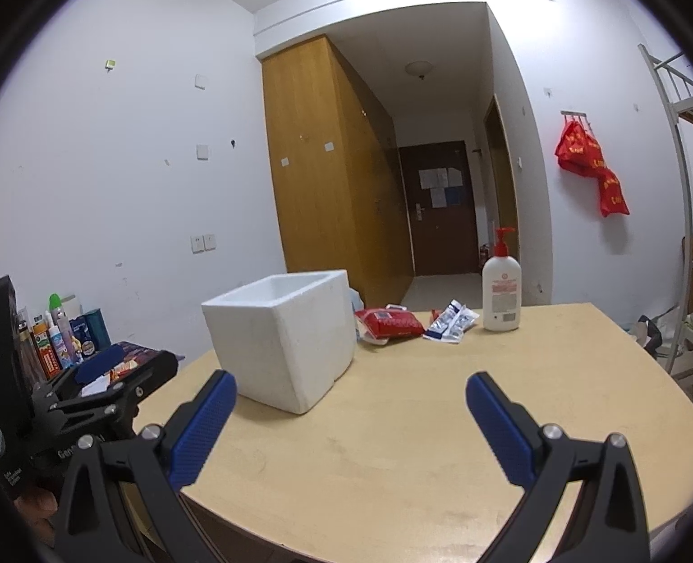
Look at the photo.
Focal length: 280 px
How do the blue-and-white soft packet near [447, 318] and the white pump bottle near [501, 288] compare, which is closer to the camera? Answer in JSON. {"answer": "white pump bottle"}
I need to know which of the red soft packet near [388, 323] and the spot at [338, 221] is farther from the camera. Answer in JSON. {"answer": "spot at [338, 221]"}
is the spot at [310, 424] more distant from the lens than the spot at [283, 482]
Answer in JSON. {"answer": true}
